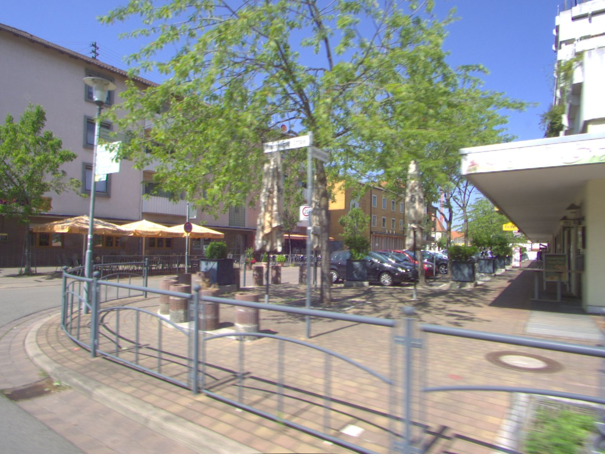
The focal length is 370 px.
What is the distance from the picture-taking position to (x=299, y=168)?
41.6ft

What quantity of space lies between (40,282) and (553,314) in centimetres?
1644

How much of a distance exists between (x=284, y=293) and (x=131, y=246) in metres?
18.4

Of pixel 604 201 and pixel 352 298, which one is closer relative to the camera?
pixel 604 201

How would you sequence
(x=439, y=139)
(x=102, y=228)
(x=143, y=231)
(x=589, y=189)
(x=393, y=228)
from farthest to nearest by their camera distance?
(x=393, y=228)
(x=143, y=231)
(x=102, y=228)
(x=589, y=189)
(x=439, y=139)

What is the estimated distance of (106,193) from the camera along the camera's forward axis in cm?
2383

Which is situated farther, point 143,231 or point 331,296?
point 143,231

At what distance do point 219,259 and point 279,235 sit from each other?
10.4 feet

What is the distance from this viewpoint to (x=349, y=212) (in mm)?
41020

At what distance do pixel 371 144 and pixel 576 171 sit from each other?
3.76 meters

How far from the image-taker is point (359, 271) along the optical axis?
12.3 meters

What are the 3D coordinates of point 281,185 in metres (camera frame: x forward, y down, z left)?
(7.77, -0.82, 0.45)

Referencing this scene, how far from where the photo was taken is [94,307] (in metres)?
8.11

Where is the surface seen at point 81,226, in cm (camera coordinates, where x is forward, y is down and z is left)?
(1562, -1, 944)

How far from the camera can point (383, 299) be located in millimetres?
9445

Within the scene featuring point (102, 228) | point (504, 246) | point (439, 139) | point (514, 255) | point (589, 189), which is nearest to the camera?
point (439, 139)

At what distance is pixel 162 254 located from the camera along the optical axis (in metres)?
22.2

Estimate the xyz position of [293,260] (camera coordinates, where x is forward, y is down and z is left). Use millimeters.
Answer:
(29841, 2584, 701)

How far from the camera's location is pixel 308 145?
5.33 metres

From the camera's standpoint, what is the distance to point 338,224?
4781 centimetres

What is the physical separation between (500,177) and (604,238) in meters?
2.46

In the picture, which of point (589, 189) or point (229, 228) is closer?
point (589, 189)

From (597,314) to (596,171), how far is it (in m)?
2.82
